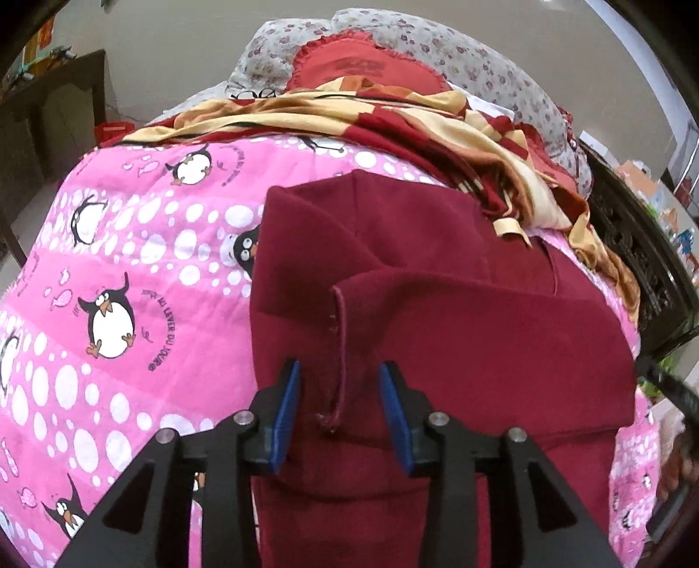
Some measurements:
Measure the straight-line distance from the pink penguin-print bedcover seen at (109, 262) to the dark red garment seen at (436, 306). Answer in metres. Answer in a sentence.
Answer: The actual distance between the pink penguin-print bedcover seen at (109, 262) and the dark red garment seen at (436, 306) is close to 0.210 meters.
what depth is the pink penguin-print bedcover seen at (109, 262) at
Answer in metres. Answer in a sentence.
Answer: Along the camera's viewing axis, the pink penguin-print bedcover seen at (109, 262) is 0.133 meters out.
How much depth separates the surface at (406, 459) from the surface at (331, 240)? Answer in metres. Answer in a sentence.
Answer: How much farther the surface at (331, 240) is than the surface at (406, 459) from the camera: 0.058 meters.
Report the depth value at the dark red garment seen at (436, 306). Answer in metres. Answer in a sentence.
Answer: From where the picture was taken, the dark red garment seen at (436, 306) is about 0.135 meters away.
